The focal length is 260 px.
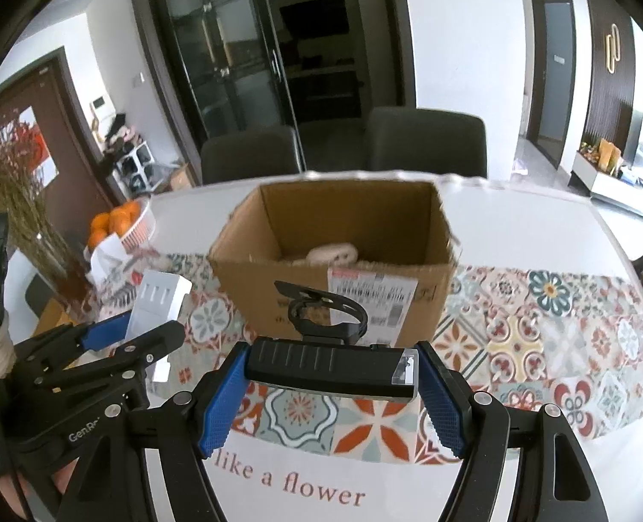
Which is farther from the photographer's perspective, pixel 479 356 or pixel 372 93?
pixel 372 93

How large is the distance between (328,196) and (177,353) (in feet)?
1.093

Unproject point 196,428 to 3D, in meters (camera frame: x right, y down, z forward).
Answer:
(-0.040, 0.052, 0.064)

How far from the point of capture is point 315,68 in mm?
2619

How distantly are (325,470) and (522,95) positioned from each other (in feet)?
5.450

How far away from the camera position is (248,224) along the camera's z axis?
0.334 metres

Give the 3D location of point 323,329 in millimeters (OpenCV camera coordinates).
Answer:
(1, 32, 120)

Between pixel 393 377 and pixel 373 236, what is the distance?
0.287m

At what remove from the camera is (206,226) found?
23.28 inches

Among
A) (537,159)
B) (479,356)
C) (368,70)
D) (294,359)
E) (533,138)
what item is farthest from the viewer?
(533,138)

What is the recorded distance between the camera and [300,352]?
4.16 inches

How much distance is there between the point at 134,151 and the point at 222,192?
148.1 centimetres

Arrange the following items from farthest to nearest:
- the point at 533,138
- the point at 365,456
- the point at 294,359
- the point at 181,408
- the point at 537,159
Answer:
the point at 533,138
the point at 537,159
the point at 365,456
the point at 294,359
the point at 181,408

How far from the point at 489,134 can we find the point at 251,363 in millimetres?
1578

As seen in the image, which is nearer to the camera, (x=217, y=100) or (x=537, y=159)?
(x=217, y=100)

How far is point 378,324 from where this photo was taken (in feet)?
0.859

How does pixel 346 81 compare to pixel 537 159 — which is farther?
pixel 346 81

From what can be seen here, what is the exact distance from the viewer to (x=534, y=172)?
6.134ft

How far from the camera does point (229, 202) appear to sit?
653 millimetres

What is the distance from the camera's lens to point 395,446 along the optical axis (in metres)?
0.227

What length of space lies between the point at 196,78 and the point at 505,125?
1.899 m

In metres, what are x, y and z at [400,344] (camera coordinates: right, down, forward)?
(0.091, 0.097, 0.286)

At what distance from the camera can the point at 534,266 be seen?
345 mm
